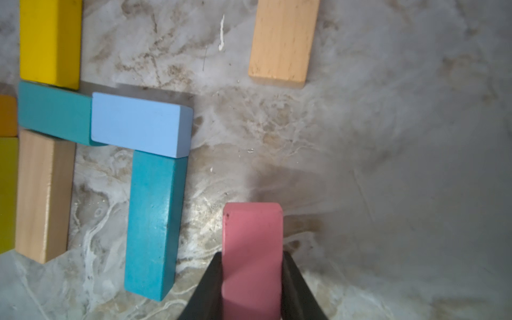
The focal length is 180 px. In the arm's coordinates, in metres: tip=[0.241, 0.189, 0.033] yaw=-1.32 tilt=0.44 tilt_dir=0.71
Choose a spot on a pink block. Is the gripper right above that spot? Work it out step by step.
Pink block: pixel (251, 221)
Spot straight below the gripper: (253, 261)
Gap right in the picture ≈ 0.002 m
Gap up in the picture ≈ 0.024 m
Picture right, in the arm's axes = (cos(yaw), sin(yaw)) = (cos(-1.32), sin(-1.32)) = (0.248, -0.969)
Picture up, in the arm's axes = (-sin(yaw), cos(yaw)) = (0.969, 0.248)
Move = gap right × picture right + gap up × picture up = 0.002 × (0.248, -0.969) + 0.024 × (0.969, 0.248) = (0.024, 0.004) m
Target = tip + move = (0.241, 0.189) + (0.024, 0.004) = (0.265, 0.193) m
Length of the move = √(0.024² + 0.004²) = 0.024 m
Lined up (within 0.02 m)? 0.024 ≥ 0.02, so no
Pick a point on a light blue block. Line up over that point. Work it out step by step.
Light blue block: pixel (141, 124)
Spot straight below the gripper: (253, 261)
Gap right in the picture ≈ -0.067 m
Gap up in the picture ≈ 0.068 m
Picture right, in the arm's axes = (cos(yaw), sin(yaw)) = (cos(-1.32), sin(-1.32)) = (0.248, -0.969)
Picture up, in the arm's axes = (-sin(yaw), cos(yaw)) = (0.969, 0.248)
Move = gap right × picture right + gap up × picture up = -0.067 × (0.248, -0.969) + 0.068 × (0.969, 0.248) = (0.049, 0.082) m
Target = tip + move = (0.241, 0.189) + (0.049, 0.082) = (0.290, 0.271) m
Length of the move = √(0.049² + 0.082²) = 0.096 m
Lined up before the move (within 0.02 m)? 0.096 ≥ 0.02, so no
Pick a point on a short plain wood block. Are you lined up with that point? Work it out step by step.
Short plain wood block: pixel (47, 154)
Spot straight below the gripper: (253, 261)
Gap right in the picture ≈ -0.143 m
Gap up in the picture ≈ 0.051 m
Picture right, in the arm's axes = (cos(yaw), sin(yaw)) = (cos(-1.32), sin(-1.32)) = (0.248, -0.969)
Picture up, in the arm's axes = (-sin(yaw), cos(yaw)) = (0.969, 0.248)
Move = gap right × picture right + gap up × picture up = -0.143 × (0.248, -0.969) + 0.051 × (0.969, 0.248) = (0.014, 0.151) m
Target = tip + move = (0.241, 0.189) + (0.014, 0.151) = (0.255, 0.340) m
Length of the move = √(0.014² + 0.151²) = 0.152 m
Lined up (within 0.02 m)? 0.152 ≥ 0.02, so no
